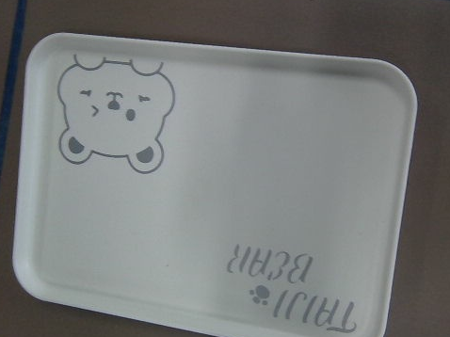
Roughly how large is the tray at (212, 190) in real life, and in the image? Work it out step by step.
Actual size: about 31.1 cm
Edges: (19, 181), (400, 214)
Apparent size = sqrt((400 - 19)^2 + (214 - 181)^2) = 382 px
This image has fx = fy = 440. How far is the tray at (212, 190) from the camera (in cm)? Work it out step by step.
Depth = focal length * actual size / apparent size = 440 * 31.1 / 382 = 35.8 cm
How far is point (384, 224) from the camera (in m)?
0.32
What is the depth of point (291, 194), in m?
0.33
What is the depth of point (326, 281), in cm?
33.3
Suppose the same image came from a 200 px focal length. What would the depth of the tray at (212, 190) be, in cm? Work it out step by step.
Depth = focal length * actual size / apparent size = 200 * 31.1 / 382 = 16.3 cm
